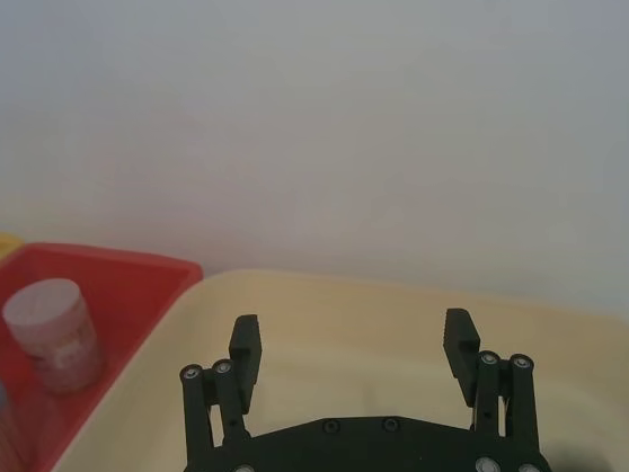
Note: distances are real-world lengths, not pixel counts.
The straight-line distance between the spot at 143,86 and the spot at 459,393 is 37.8 cm.
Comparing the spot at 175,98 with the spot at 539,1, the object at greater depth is the spot at 175,98.
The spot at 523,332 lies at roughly 34.6 cm from the camera.
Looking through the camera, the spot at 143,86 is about 39.9 cm away.
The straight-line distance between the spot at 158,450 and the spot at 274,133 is 26.6 cm.
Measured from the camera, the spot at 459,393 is 35.7 cm away.
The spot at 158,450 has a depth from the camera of 31.9 cm.
